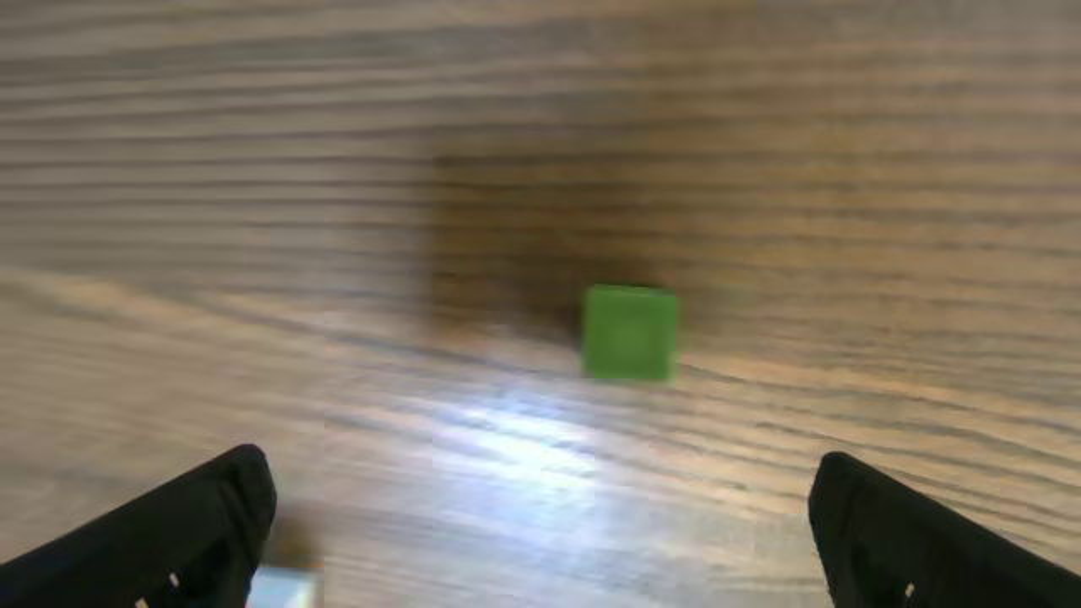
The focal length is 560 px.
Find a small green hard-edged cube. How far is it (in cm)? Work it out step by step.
Pixel: (632, 313)
Opposite edges: (628, 379), (632, 287)
Apparent size = √((632 − 628)² + (379 − 287)²) = 92 px
Real size ≈ 2.8 cm
Distance from the camera = focal length × real size / apparent size = 560 × 2.8 / 92 = 17.0 cm
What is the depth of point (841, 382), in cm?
18.9
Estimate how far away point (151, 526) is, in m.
0.072
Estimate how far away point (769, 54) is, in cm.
18.2
